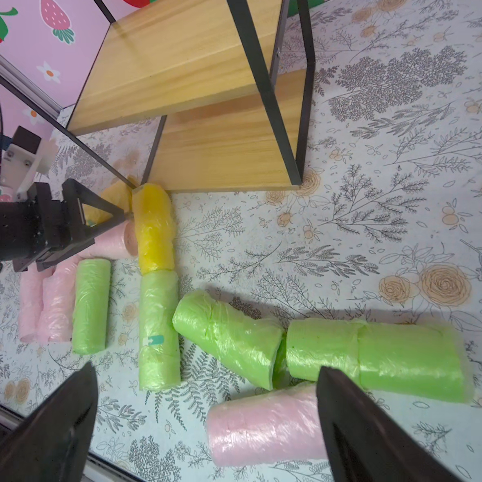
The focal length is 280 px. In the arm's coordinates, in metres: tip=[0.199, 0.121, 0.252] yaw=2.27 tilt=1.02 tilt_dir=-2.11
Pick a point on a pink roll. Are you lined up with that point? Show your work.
Pink roll: pixel (264, 428)
Spot straight below the gripper: (308, 384)
Gap right in the picture ≈ -0.045 m
Gap up in the picture ≈ -0.035 m
Picture right, in the arm's axes = (cos(yaw), sin(yaw)) = (cos(2.27), sin(2.27)) = (-0.644, 0.765)
Picture up, in the arm's axes = (-sin(yaw), cos(yaw)) = (-0.765, -0.644)
Move = gap right × picture right + gap up × picture up = -0.045 × (-0.644, 0.765) + (-0.035) × (-0.765, -0.644) = (0.056, -0.012) m
New position = tip + move = (0.199, 0.121) + (0.056, -0.012) = (0.255, 0.109) m
Length of the move = √(0.056² + (-0.012)²) = 0.057 m
Lined up (within 0.02 m)? 0.057 ≥ 0.02, so no
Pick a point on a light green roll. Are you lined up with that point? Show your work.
Light green roll: pixel (93, 276)
Spot straight below the gripper: (308, 384)
Gap right in the picture ≈ -0.315 m
Gap up in the picture ≈ 0.145 m
Picture right, in the arm's axes = (cos(yaw), sin(yaw)) = (cos(2.27), sin(2.27)) = (-0.644, 0.765)
Picture up, in the arm's axes = (-sin(yaw), cos(yaw)) = (-0.765, -0.644)
Move = gap right × picture right + gap up × picture up = -0.315 × (-0.644, 0.765) + 0.145 × (-0.765, -0.644) = (0.092, -0.334) m
New position = tip + move = (0.199, 0.121) + (0.092, -0.334) = (0.291, -0.213) m
Length of the move = √(0.092² + (-0.334)²) = 0.346 m
Lined up (within 0.02 m)? 0.346 ≥ 0.02, so no
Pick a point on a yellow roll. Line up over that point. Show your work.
Yellow roll: pixel (156, 225)
Spot straight below the gripper: (308, 384)
Gap right in the picture ≈ -0.187 m
Gap up in the picture ≈ 0.198 m
Picture right, in the arm's axes = (cos(yaw), sin(yaw)) = (cos(2.27), sin(2.27)) = (-0.644, 0.765)
Picture up, in the arm's axes = (-sin(yaw), cos(yaw)) = (-0.765, -0.644)
Move = gap right × picture right + gap up × picture up = -0.187 × (-0.644, 0.765) + 0.198 × (-0.765, -0.644) = (-0.031, -0.271) m
New position = tip + move = (0.199, 0.121) + (-0.031, -0.271) = (0.168, -0.150) m
Length of the move = √((-0.031)² + (-0.271)²) = 0.273 m
Lined up before the move (within 0.02 m)? 0.273 ≥ 0.02, so no
